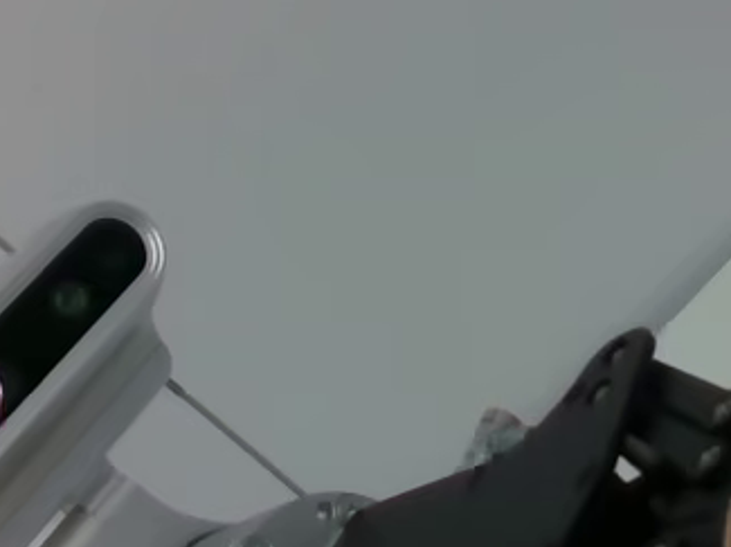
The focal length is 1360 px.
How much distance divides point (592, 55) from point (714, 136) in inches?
3.51

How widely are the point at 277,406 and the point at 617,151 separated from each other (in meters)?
0.232

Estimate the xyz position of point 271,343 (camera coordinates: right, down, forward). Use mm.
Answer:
(-50, 37, 724)

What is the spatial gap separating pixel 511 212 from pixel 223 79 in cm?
17.0

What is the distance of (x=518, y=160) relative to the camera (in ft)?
2.404

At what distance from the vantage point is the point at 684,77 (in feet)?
2.443

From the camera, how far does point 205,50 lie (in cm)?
67.8

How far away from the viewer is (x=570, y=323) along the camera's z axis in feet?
2.500

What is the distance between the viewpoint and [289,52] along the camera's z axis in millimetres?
689

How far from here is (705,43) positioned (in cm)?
74.2

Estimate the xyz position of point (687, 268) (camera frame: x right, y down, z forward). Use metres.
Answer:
(0.185, -0.003, 0.771)

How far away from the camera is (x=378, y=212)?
2.366 ft

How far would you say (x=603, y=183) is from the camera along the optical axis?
0.748 metres

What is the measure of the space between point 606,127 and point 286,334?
0.680ft

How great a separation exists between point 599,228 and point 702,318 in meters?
0.077

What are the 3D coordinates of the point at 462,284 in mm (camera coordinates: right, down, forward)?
(53, 6, 742)

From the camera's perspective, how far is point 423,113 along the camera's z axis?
0.714 meters

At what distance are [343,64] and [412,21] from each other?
4.2 cm
